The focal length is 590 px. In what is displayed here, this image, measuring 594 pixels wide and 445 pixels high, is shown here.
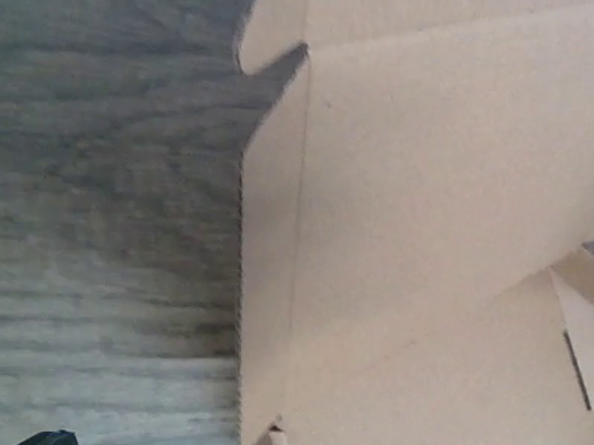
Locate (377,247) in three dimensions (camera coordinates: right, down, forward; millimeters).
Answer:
(25, 8, 181)

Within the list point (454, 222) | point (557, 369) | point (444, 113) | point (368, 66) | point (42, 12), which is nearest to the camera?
point (368, 66)

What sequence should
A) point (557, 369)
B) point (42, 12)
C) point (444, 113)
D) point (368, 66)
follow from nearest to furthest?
point (368, 66), point (444, 113), point (42, 12), point (557, 369)

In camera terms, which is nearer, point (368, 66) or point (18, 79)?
point (368, 66)

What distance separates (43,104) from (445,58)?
0.145 m

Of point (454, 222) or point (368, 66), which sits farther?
point (454, 222)

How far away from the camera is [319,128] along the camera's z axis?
0.446ft

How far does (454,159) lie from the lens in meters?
0.179

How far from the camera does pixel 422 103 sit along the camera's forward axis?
154mm

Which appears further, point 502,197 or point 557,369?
point 557,369

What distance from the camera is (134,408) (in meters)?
0.213

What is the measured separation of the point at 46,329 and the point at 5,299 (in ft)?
0.054

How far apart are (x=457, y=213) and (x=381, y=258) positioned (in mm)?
34

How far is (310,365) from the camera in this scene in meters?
0.201

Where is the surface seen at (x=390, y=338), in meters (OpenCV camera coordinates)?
(0.037, 0.046, 0.227)

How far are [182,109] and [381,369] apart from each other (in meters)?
0.143

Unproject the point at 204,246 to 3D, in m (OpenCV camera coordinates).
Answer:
(-0.036, 0.010, 0.235)

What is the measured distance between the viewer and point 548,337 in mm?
317

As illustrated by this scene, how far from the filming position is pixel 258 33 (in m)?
0.109

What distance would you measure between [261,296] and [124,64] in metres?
0.126

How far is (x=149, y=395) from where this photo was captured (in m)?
0.216

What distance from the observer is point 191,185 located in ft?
0.778

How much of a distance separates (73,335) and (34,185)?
5.4 cm
